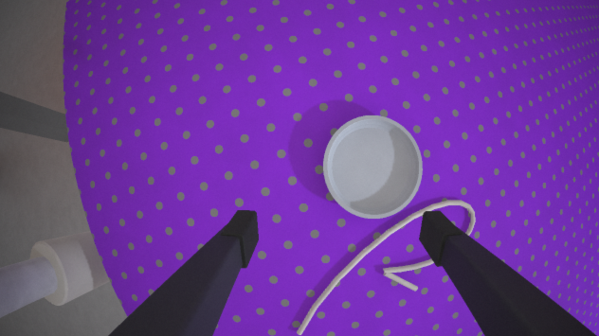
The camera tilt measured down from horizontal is 86°.
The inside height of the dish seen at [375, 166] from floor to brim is 1.3 cm.
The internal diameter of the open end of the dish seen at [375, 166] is 9.1 cm.
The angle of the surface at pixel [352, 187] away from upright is 90°.
